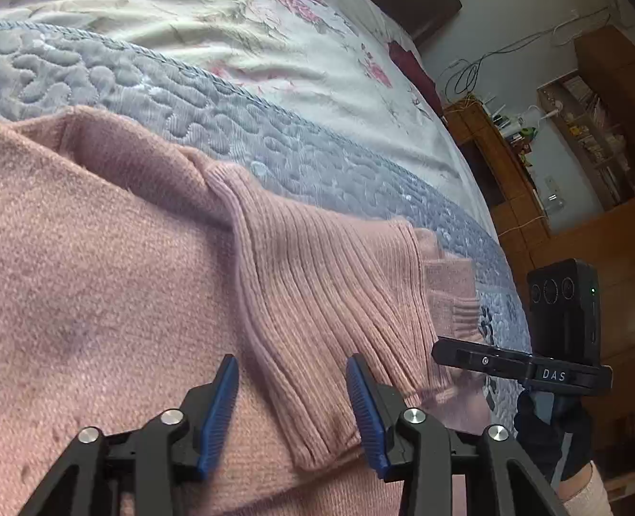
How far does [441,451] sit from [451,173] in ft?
2.17

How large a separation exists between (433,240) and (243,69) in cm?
26.7

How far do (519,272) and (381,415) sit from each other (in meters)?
1.81

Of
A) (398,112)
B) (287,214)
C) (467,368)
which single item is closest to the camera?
(287,214)

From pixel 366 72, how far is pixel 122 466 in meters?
0.66

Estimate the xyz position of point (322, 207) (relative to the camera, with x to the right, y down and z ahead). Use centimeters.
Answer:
(0.4, -4.2, 24.0)

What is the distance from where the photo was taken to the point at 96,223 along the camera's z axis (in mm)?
90

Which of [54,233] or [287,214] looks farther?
[287,214]

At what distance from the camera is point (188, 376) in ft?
0.33

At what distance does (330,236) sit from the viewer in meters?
0.17

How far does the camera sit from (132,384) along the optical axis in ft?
0.27

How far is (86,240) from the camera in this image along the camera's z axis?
0.08 m

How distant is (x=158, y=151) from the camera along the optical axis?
11.7cm

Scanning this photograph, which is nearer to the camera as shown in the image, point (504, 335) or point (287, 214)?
point (287, 214)

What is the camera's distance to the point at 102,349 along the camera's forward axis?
0.08m

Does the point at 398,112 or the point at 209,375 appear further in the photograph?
the point at 398,112

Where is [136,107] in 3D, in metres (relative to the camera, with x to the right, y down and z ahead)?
(-0.107, -0.096, 0.137)

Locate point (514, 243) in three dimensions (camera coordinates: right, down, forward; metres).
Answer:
(1.206, -0.118, 1.502)

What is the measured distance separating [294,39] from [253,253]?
407mm

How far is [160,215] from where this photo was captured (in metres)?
0.12

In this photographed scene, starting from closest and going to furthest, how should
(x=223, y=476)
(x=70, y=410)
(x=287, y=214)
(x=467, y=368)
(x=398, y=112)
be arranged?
(x=70, y=410) → (x=223, y=476) → (x=287, y=214) → (x=467, y=368) → (x=398, y=112)

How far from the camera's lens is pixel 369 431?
0.08m

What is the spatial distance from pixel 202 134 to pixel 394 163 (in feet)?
0.93
